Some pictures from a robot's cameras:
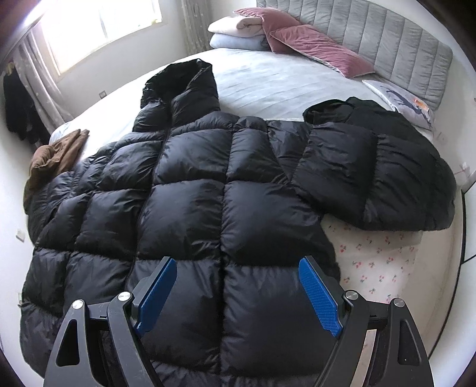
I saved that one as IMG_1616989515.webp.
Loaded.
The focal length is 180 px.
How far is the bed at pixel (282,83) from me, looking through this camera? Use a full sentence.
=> The bed at pixel (282,83) appears at a camera distance of 0.608 m.
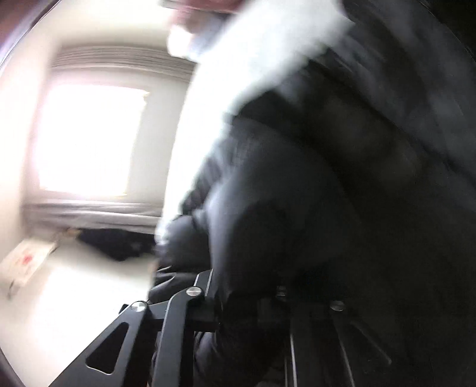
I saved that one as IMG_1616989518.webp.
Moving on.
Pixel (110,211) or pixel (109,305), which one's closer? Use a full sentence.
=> In the depth comparison of pixel (109,305) and pixel (110,211), the closer one is pixel (109,305).
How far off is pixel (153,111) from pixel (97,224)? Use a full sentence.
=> From pixel (97,224) to pixel (153,111) it is 1.535 m.
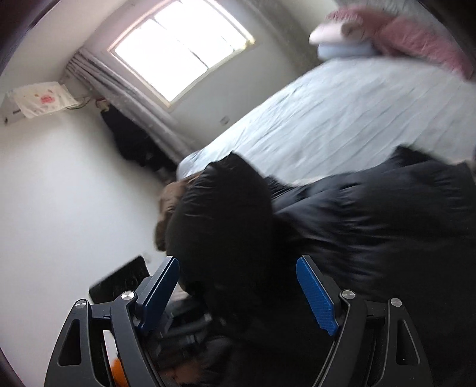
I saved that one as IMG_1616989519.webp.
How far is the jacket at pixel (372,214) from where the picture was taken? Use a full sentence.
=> From where the picture was taken, the jacket at pixel (372,214) is about 0.133 m away.
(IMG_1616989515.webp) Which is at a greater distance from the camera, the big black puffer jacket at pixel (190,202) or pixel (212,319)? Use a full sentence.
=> Of the pair the big black puffer jacket at pixel (190,202) and pixel (212,319), the one farther out is the big black puffer jacket at pixel (190,202).
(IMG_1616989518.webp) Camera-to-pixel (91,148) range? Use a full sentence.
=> Pixel (91,148) appears at a camera distance of 1.729 m.
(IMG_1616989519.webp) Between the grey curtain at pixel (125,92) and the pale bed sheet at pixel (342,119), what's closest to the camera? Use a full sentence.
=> Weighing the grey curtain at pixel (125,92) against the pale bed sheet at pixel (342,119) for camera distance, the nearer is the pale bed sheet.
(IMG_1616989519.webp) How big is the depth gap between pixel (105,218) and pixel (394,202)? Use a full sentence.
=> The difference in camera distance, pixel (105,218) minus pixel (394,202), is 1.049 m.
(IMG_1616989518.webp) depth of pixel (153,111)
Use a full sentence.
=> From the look of it, pixel (153,111) is 1.933 m from the camera.
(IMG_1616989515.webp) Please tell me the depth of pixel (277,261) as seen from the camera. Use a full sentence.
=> In camera coordinates, pixel (277,261) has a depth of 0.204 m.
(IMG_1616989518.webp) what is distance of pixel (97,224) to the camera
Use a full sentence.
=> The distance between the lens and pixel (97,224) is 1.590 m.
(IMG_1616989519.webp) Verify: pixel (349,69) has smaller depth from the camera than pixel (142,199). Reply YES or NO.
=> YES
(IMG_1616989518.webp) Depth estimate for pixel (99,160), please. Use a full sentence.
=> Looking through the camera, pixel (99,160) is about 1.826 m away.
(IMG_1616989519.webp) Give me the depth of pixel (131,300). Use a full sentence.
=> The distance between the camera and pixel (131,300) comes out to 0.066 m.
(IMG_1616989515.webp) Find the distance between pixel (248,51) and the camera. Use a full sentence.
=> The range from the camera to pixel (248,51) is 0.993 m.
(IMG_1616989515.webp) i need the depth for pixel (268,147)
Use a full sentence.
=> The image puts pixel (268,147) at a depth of 0.315 m.
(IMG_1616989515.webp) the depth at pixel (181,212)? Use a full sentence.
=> The estimated depth of pixel (181,212) from the camera is 0.244 m.
